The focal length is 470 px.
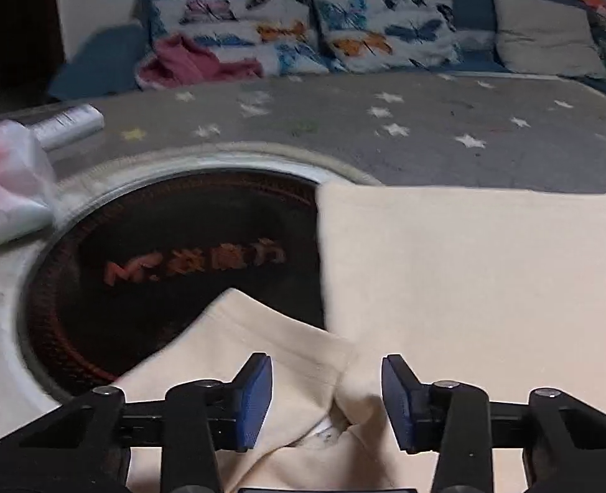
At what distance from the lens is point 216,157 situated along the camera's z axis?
38.2 cm

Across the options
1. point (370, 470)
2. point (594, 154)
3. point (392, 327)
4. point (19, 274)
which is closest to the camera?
point (370, 470)

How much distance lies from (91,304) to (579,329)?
274 millimetres

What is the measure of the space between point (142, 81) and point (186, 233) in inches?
48.31

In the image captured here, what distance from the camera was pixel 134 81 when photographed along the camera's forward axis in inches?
49.71

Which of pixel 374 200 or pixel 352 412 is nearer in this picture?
pixel 352 412

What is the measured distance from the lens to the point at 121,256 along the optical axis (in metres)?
0.282

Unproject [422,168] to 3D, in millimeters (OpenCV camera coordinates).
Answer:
(97, -64, 363)

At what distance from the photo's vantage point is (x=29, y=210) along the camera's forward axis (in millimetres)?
280

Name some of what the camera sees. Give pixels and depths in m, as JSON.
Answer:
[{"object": "dark round inset", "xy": [177, 263], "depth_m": 0.277}]

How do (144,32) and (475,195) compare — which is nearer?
(475,195)

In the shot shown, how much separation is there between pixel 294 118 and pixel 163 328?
277mm

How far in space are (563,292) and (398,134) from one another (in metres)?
0.228

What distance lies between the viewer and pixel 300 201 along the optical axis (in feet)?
1.088

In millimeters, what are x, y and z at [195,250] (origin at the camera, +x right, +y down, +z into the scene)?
(-68, 2, 287)

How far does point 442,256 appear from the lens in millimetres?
268

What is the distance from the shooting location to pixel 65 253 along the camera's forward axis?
0.284 metres

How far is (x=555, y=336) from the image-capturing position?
8.40 inches
